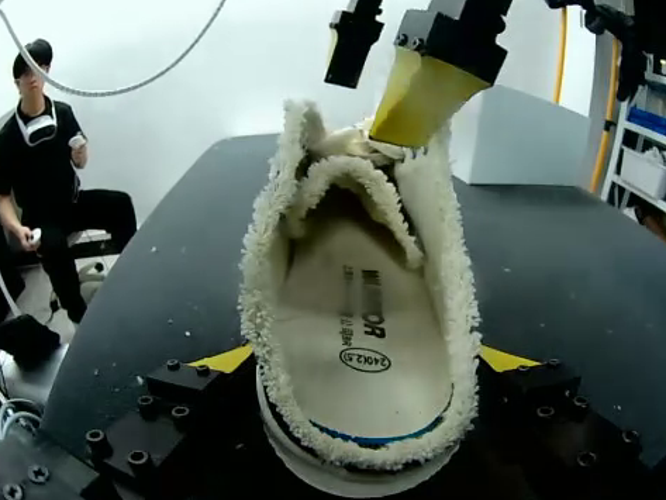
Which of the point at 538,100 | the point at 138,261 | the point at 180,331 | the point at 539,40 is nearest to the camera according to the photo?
the point at 180,331

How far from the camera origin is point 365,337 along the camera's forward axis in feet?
0.346

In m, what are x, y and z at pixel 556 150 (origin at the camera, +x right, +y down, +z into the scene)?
(0.357, -0.162, 0.359)

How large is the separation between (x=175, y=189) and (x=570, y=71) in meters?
2.099

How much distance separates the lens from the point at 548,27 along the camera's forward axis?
40.01 inches

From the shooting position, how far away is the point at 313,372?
88mm

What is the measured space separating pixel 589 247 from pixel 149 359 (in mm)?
368

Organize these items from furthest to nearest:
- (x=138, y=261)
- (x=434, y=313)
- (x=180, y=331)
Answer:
(x=138, y=261) > (x=180, y=331) > (x=434, y=313)

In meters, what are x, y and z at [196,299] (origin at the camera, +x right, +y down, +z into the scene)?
(-0.080, 0.029, 0.160)

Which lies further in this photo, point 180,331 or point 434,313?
point 180,331

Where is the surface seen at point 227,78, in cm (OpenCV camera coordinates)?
(-51.0, -78.4, 115.2)

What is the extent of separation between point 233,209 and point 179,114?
1.305 metres

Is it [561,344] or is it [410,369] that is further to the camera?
[561,344]

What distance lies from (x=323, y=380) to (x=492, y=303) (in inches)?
4.86

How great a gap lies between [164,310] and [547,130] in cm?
50.7

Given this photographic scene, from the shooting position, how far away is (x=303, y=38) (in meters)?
1.101

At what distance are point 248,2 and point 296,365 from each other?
1.506 m

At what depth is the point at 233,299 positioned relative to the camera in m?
0.162

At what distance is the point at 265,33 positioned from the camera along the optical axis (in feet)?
3.488

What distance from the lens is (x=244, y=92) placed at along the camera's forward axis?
1.204 meters

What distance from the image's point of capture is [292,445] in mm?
67

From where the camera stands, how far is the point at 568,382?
0.058m

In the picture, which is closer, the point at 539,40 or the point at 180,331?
the point at 180,331
